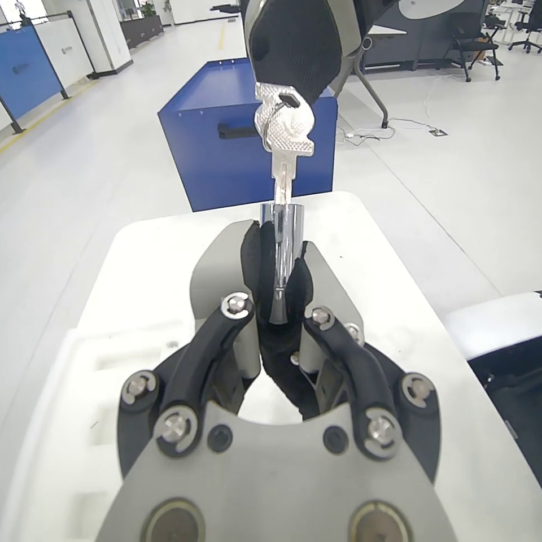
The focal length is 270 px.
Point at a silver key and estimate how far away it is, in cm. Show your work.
Position in the image: (282, 118)
Edges: (282, 204), (285, 86)
Size in pixels = √((285 − 282)² + (204 − 86)²) = 118 px
True size ≈ 5.3 cm
Depth = focal length × true size / size in pixels = 270 × 5.3 / 118 = 12.1 cm
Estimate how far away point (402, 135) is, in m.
2.311
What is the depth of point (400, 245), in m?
1.406
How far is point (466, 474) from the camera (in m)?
0.278
